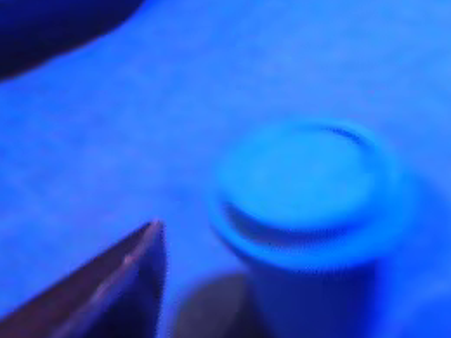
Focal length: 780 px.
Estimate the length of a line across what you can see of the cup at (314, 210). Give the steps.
True span ≈ 4.5 cm
Endpoints: (270, 127), (374, 322)
Apparent span = √((374 - 270)² + (322 - 127)²) = 221 px
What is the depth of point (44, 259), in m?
0.173
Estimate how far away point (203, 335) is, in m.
0.158
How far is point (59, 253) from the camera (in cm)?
17.4
